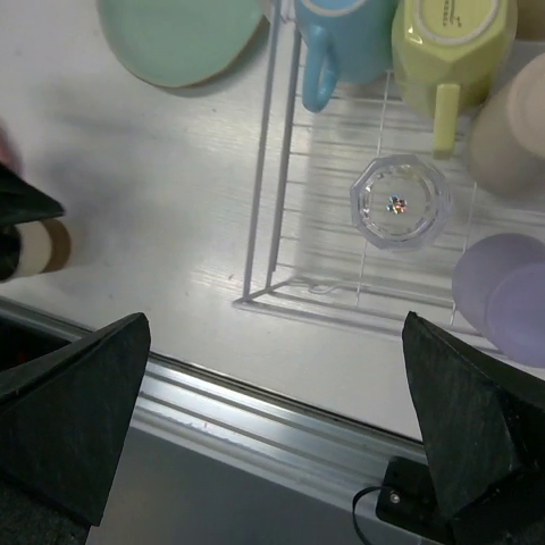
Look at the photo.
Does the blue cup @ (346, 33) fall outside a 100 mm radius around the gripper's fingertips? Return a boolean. true
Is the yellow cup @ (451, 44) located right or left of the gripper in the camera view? right
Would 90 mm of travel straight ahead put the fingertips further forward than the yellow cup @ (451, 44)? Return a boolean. false
